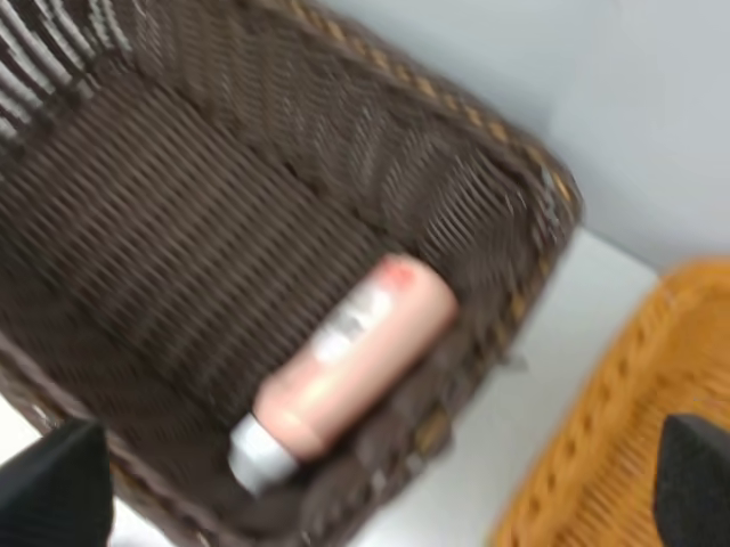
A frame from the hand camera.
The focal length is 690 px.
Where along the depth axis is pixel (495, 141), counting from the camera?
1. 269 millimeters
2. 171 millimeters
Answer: 1
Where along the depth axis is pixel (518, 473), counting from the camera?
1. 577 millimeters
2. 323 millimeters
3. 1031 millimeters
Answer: 2
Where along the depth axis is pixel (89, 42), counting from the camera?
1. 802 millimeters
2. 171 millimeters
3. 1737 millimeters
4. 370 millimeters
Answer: 4
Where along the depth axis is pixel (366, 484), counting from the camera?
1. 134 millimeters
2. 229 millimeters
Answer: 2
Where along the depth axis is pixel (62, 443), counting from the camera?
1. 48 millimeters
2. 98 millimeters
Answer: 2
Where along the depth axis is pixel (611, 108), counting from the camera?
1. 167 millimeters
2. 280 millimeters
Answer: 2
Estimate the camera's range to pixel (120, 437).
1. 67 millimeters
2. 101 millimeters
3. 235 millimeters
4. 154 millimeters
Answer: 3
